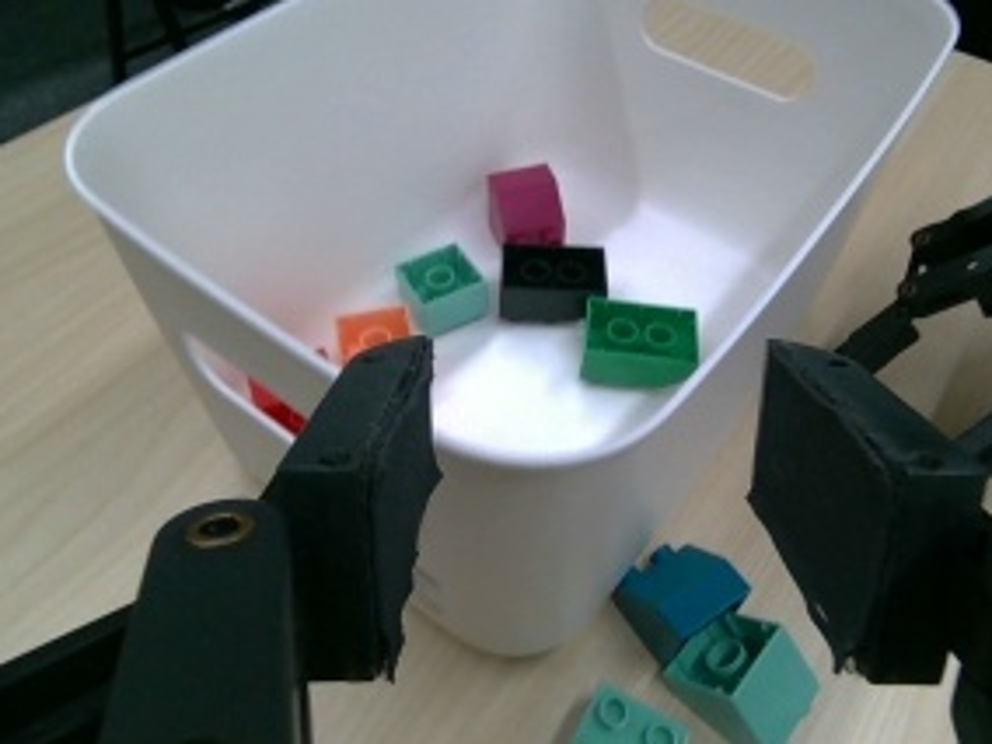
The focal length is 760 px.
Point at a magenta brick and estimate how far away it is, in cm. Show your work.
Pixel: (525, 214)
Endpoints: (527, 169), (527, 242)
Apparent span = 242 - 169 = 73 px
True span ~ 3.6 cm
Distance from the camera = focal length * true span / apparent span = 760 * 3.6 / 73 = 37.5 cm
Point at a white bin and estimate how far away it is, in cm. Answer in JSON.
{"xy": [281, 165], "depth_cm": 27.2}
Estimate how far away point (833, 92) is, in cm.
31.1
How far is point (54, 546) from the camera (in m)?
0.283
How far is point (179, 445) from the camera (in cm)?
31.2
